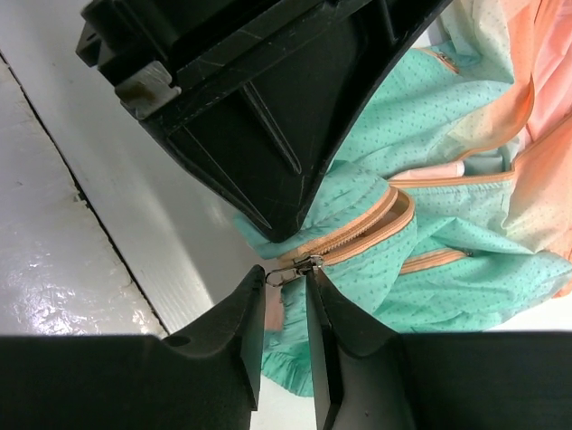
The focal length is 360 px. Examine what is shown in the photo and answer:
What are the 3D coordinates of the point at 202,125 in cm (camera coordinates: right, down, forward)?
(-2.1, -2.2, 8.8)

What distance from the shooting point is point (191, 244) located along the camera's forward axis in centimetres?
25.6

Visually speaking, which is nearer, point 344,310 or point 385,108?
point 344,310

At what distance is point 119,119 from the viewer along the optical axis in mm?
234

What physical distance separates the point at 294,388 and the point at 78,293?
0.17 m

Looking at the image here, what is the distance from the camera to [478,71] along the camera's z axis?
11.07 inches

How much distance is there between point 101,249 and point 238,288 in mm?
161

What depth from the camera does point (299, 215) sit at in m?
0.13

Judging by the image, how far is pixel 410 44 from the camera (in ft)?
0.29

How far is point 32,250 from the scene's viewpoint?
0.721ft

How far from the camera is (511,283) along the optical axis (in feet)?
0.99

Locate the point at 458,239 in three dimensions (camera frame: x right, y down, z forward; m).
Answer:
(0.144, 0.020, 0.294)

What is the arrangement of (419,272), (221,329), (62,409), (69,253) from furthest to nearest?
(419,272) > (69,253) > (221,329) > (62,409)

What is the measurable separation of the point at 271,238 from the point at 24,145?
0.18m

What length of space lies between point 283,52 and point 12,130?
21.4 centimetres

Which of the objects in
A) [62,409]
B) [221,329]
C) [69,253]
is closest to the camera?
[62,409]

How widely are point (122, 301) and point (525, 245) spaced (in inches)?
13.48

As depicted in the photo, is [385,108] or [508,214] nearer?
[385,108]

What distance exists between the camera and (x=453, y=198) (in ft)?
1.00

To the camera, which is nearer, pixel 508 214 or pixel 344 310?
pixel 344 310

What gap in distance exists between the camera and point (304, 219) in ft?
0.45

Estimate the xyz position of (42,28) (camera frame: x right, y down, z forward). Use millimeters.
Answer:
(-148, -113, 215)

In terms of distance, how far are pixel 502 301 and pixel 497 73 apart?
0.19 metres
